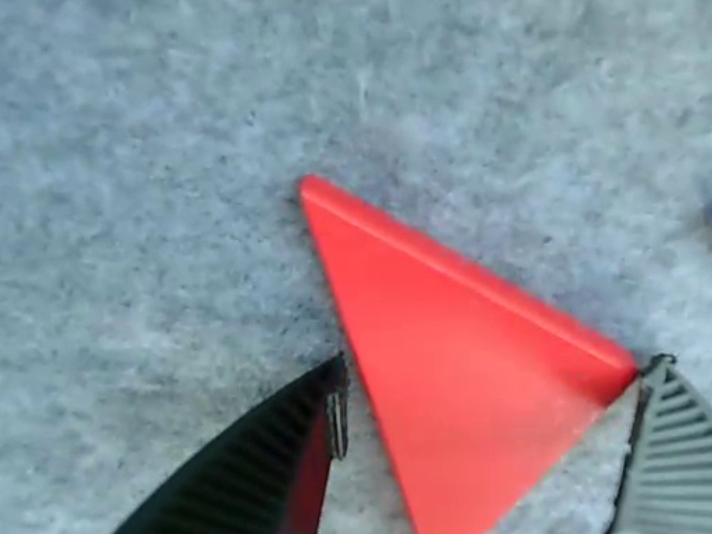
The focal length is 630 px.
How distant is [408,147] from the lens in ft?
0.33

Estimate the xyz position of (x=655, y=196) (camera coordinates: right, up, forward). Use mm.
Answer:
(50, 12, 103)

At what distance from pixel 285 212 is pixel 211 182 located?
13mm

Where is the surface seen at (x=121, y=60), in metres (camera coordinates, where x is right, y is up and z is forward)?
(-0.036, 0.031, 0.098)

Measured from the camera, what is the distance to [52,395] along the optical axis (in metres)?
0.13

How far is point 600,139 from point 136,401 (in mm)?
100

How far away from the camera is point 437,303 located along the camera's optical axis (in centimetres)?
10.7

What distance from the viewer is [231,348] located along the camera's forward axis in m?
0.12

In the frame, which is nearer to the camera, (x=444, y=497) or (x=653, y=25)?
(x=653, y=25)

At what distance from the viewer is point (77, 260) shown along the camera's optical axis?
0.11 m

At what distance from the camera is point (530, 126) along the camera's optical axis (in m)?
0.10

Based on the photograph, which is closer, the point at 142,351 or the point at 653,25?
the point at 653,25

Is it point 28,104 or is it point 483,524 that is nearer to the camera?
point 28,104

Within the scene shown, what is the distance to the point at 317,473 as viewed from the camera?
0.11m

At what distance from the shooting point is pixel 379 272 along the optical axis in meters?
0.11

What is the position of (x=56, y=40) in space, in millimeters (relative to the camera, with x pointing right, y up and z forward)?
(-45, 34, 97)

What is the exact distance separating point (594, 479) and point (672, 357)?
0.04 meters

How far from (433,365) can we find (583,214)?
3.7 cm

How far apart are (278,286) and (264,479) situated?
0.04 m

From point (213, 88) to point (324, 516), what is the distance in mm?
95

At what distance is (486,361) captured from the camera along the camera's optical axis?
0.11 meters
